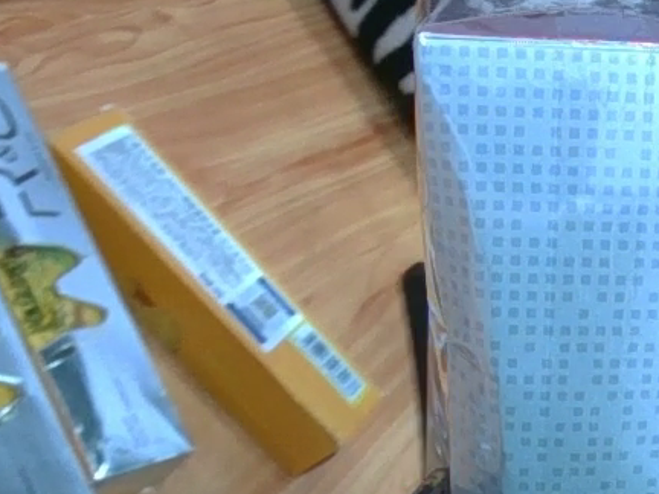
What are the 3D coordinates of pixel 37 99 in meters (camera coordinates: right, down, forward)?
(-0.134, -0.068, 0.534)

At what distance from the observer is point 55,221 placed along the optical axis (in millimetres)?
441

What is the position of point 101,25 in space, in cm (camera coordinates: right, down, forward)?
(-11.6, -11.6, 59.4)

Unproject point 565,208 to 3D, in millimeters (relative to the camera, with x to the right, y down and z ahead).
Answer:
(23, -4, 96)

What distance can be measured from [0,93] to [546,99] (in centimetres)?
40.3

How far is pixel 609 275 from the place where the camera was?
0.097 meters

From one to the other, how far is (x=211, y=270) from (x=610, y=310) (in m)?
0.389

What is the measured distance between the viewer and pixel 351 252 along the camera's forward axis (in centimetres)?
62.1

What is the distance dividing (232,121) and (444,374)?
0.518 metres

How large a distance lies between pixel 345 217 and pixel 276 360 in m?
0.179

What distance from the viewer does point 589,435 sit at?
4.12 inches

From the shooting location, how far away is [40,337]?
0.407m

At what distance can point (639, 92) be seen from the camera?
91mm

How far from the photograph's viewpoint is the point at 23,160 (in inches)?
17.72

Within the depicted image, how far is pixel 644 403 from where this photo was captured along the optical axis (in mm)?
102

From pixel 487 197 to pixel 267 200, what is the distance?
1.650ft

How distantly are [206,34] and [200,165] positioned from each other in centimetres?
10.9

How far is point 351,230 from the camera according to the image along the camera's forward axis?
63.3 cm
